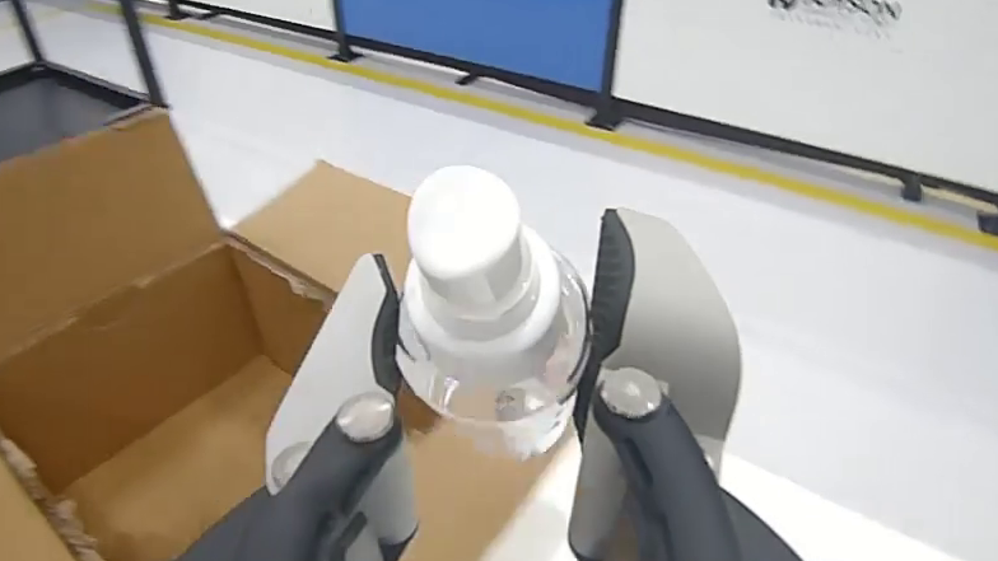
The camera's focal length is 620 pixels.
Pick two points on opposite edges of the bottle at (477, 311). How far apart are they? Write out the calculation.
Actual size ≈ 3.2 cm
Endpoints: (402, 305), (587, 320)
Size in the image = √((587 − 402)² + (320 − 305)²) = 186 px
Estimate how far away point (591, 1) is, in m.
2.435
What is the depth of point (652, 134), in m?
2.442
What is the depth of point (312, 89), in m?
2.689
